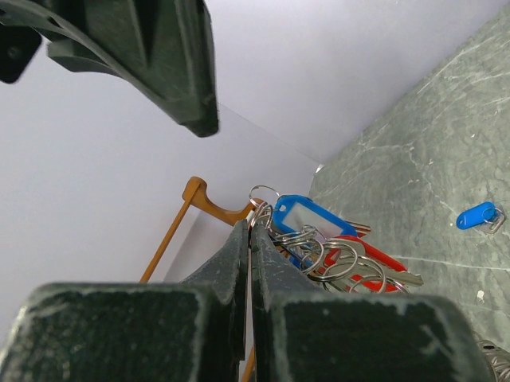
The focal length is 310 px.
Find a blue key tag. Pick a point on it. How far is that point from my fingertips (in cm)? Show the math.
Where the fingertips would meet: at (256, 232), depth ~ 14.9 cm
Blue key tag: at (480, 214), depth ~ 33.5 cm
Forward = object depth - fingertip depth = 33.5 - 14.9 = 18.6 cm
Right of the fingertips ~ 24.5 cm
Down from the fingertips ~ 0.4 cm
Distance = sqrt(forward**2 + right**2 + down**2) = sqrt(18.6**2 + 24.5**2 + 0.4**2) = 30.8 cm
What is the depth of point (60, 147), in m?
0.684
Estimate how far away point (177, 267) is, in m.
0.685
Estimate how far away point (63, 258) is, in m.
0.606
